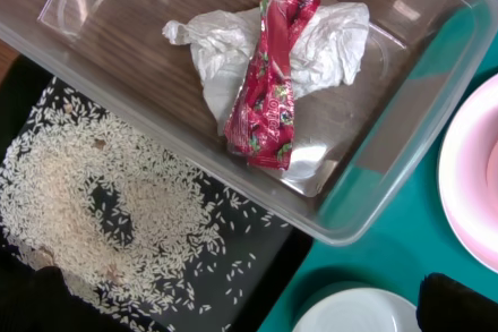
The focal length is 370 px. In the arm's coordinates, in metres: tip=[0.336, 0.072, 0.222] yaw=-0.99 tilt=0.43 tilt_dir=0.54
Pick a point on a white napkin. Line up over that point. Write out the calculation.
White napkin: at (222, 33)
Going straight down, the gripper lands at: (239, 190)
Error right in the image ~ -0.013 m
Error up in the image ~ 0.117 m
Image right, in the arm's axes = (cos(yaw), sin(yaw)) = (cos(-0.99), sin(-0.99)) = (0.549, -0.836)
Image up, in the arm's axes = (-sin(yaw), cos(yaw)) = (0.836, 0.549)
Move = error right * image right + error up * image up = -0.013 * (0.549, -0.836) + 0.117 * (0.836, 0.549) = (0.091, 0.075) m
Goal = tip + move = (0.336, 0.072) + (0.091, 0.075) = (0.427, 0.147) m
Length of the move = sqrt(0.091**2 + 0.075**2) = 0.118 m
Lined up to begin with (within 0.02 m)? 0.118 >= 0.02, so no
